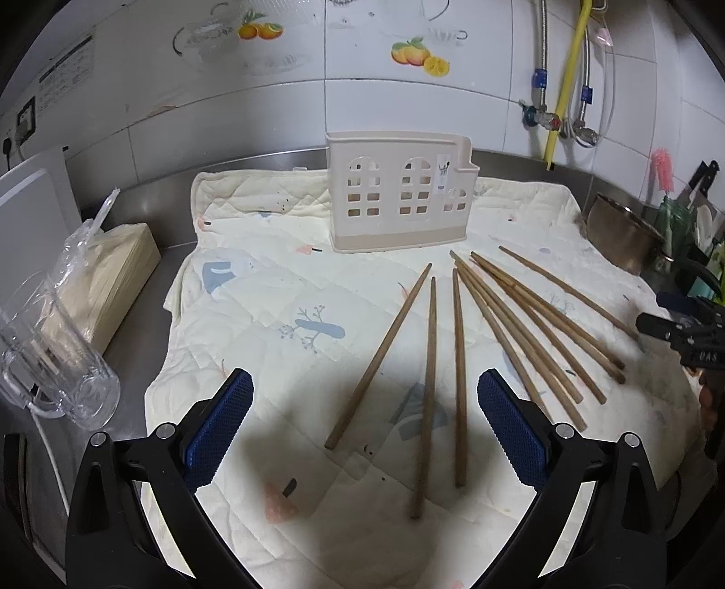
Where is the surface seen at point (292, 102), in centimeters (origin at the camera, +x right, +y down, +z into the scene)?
(-10.7, -28.0, 33.0)

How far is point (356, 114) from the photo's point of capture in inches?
14.33

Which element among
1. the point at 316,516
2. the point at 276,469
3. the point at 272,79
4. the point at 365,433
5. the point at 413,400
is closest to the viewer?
the point at 316,516

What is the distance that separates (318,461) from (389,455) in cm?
4.7

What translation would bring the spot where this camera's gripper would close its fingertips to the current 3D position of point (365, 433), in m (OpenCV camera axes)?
(0.000, 0.061, 0.042)

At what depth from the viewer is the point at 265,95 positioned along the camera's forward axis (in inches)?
12.34

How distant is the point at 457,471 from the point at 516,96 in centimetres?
57.8

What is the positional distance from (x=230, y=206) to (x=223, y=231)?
3.8 cm

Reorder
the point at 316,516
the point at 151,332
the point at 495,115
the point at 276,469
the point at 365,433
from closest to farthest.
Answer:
the point at 316,516
the point at 276,469
the point at 365,433
the point at 151,332
the point at 495,115

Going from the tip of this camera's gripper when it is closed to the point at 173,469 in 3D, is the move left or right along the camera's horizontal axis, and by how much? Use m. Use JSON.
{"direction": "left", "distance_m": 0.048}

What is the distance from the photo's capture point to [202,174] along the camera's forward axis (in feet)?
1.048

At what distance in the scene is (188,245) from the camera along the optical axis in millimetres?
389

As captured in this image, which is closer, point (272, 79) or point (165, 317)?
point (165, 317)

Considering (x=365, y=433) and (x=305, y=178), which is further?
(x=305, y=178)

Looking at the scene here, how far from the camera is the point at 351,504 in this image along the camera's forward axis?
5.21 inches

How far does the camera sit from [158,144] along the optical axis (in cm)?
30.4

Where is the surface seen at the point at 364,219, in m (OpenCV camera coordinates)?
(-0.001, -0.088, 0.324)

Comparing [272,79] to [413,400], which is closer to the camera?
[413,400]

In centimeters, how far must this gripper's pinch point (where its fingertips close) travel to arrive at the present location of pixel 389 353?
10.1

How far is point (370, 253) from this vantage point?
1.143 feet

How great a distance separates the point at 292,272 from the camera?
0.312m

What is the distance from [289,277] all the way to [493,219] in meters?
0.355

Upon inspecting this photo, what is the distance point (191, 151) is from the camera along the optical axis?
332 millimetres

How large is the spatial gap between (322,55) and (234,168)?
0.215 m

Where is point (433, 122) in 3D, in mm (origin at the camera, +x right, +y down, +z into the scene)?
(114, -283, 391)

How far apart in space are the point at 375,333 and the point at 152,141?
44.8cm

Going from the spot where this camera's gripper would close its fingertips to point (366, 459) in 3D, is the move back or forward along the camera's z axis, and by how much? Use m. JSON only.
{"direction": "forward", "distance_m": 0.027}
